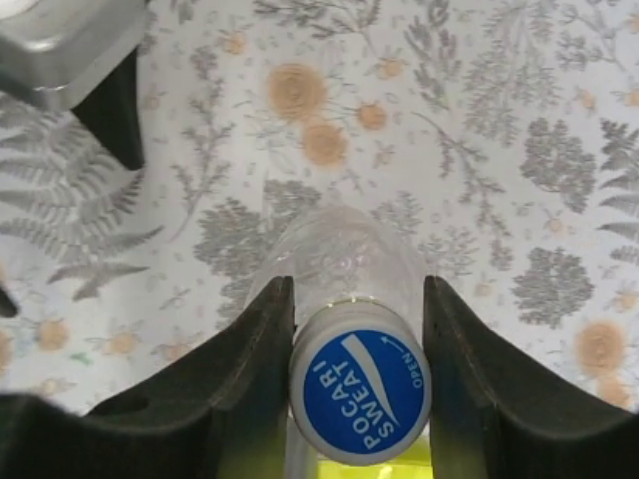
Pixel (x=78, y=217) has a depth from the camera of 0.402 m.
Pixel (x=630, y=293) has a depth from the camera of 0.441 m.
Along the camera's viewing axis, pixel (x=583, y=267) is 0.437 m out.
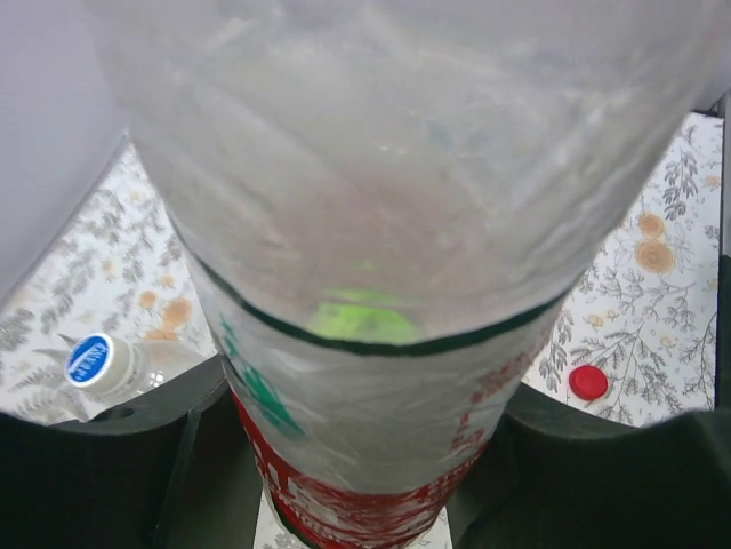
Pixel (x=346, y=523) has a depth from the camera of 0.087 m.
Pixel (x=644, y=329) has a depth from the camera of 0.442 m.
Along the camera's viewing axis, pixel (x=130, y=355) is 0.235 m out.
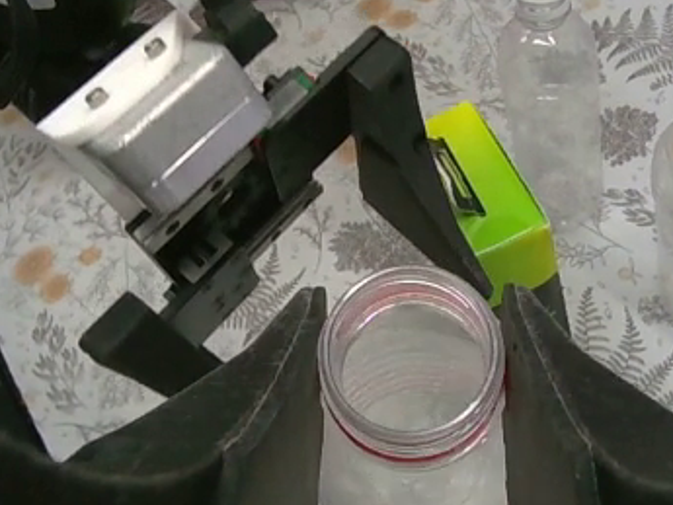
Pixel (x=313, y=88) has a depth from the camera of 0.257 m.
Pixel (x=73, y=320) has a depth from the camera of 0.669 m.
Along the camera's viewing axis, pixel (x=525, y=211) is 0.366 m out.
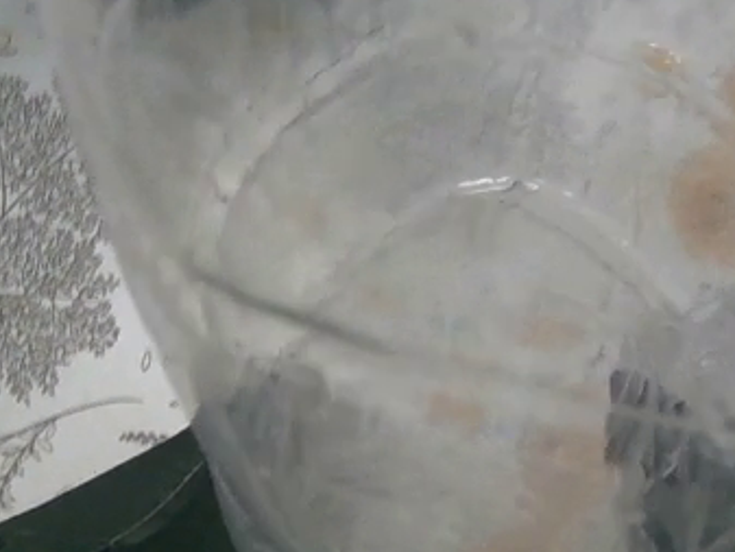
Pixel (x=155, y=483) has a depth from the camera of 0.100 m.
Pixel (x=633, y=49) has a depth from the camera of 0.269 m.
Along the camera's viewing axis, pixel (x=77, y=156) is 0.267 m out.
